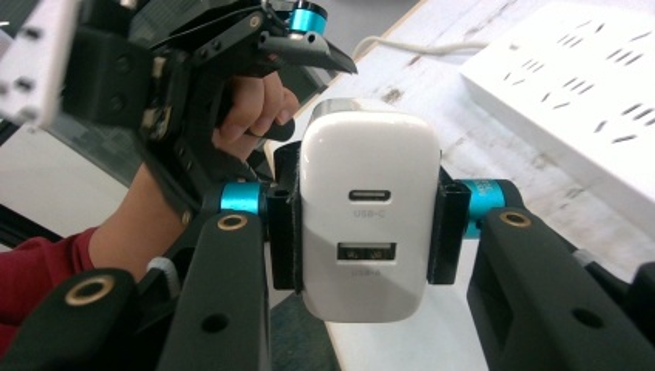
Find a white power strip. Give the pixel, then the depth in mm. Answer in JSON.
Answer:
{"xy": [573, 93], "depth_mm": 187}

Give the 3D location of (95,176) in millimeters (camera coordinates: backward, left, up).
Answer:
(-2513, 1748, 61)

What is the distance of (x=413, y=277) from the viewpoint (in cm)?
9.4

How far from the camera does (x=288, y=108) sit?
0.802 ft

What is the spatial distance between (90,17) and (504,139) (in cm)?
25.4

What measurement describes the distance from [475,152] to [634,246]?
11.4cm

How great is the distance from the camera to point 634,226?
0.503ft

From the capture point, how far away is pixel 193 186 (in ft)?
0.556

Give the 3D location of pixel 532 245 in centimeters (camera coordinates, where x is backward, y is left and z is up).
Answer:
(-6.9, -4.2, -1.2)

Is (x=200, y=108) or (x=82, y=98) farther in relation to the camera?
(x=200, y=108)

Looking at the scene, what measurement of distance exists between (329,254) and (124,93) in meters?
0.149

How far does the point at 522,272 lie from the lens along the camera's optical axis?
6.1 centimetres

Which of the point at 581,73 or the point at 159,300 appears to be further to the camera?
the point at 581,73

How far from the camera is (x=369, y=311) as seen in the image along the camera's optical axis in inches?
3.82

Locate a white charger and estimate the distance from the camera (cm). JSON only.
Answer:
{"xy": [368, 211], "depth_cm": 8.9}

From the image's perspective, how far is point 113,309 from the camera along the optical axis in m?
0.053

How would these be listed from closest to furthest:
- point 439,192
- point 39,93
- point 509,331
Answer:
point 509,331
point 439,192
point 39,93

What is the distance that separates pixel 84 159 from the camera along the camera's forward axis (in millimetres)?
2463

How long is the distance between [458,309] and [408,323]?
30 mm
